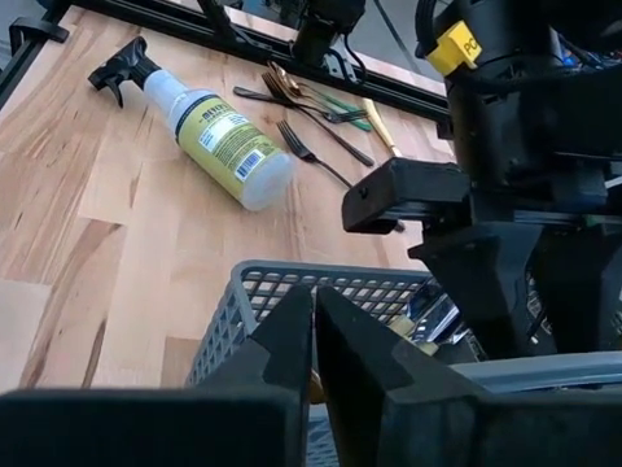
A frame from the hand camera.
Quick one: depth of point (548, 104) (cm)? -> Somewhere near 20.3 centimetres.
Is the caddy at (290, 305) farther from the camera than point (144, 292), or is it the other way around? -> I'd go with point (144, 292).
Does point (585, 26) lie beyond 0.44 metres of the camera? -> no
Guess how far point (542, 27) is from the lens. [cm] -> I'd estimate 22.4 centimetres.
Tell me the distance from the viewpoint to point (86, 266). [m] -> The camera is 0.318 metres from point (86, 266).
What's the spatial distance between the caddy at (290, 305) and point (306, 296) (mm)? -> It comes to 7 millimetres.
